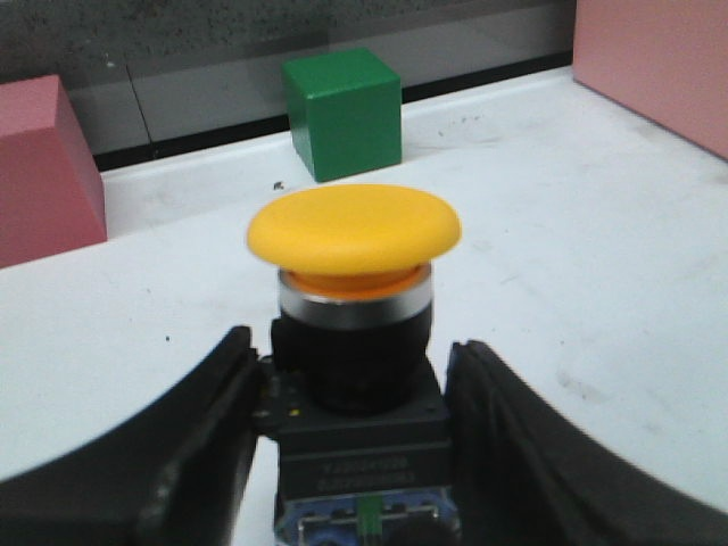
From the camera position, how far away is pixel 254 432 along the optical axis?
109mm

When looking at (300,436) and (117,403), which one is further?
(117,403)

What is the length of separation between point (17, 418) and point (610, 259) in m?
0.225

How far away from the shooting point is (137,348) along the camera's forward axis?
0.205 meters

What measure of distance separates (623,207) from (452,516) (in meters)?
0.195

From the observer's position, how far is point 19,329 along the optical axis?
0.710ft

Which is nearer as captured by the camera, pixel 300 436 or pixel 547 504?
pixel 547 504

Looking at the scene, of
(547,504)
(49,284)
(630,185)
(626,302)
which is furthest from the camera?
(630,185)

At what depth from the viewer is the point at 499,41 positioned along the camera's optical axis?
360mm

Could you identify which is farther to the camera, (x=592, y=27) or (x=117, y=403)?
(x=592, y=27)

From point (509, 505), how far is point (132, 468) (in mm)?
54

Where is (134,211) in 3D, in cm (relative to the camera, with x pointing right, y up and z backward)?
(-11.4, 1.8, -27.7)

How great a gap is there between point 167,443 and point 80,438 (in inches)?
4.84

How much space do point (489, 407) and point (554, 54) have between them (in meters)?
0.348

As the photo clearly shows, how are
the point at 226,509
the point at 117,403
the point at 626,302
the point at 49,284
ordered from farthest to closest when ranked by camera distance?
the point at 49,284 > the point at 626,302 > the point at 117,403 > the point at 226,509

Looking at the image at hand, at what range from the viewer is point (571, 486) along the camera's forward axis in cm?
6.9

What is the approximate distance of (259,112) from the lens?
1.089 ft

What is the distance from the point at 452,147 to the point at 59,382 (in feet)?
0.721

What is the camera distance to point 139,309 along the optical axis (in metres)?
0.222

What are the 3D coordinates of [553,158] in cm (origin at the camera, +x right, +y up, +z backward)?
(10.0, 4.7, -29.6)

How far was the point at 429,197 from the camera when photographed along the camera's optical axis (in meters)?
0.116

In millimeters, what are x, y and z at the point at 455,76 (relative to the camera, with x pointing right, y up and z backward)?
(59, 112, -365)

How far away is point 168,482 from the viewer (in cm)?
6.8
